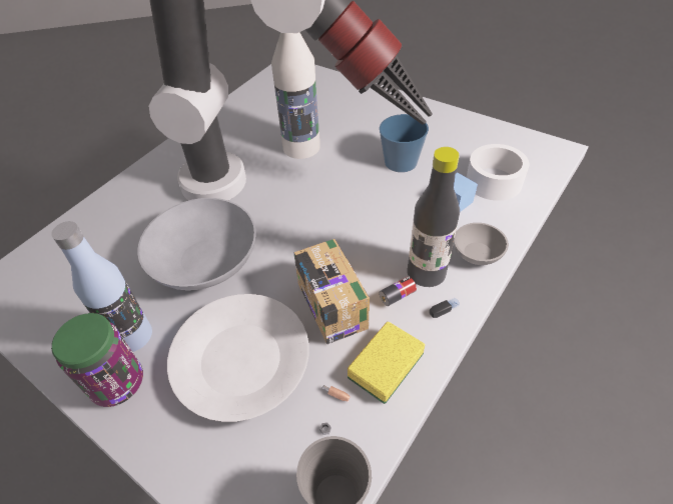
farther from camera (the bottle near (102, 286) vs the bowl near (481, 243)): the bowl
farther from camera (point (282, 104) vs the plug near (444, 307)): point (282, 104)
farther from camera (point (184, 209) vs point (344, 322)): point (184, 209)
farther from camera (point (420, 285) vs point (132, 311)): point (420, 285)
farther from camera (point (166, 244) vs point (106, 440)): point (166, 244)
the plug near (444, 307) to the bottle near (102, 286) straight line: 0.467 meters
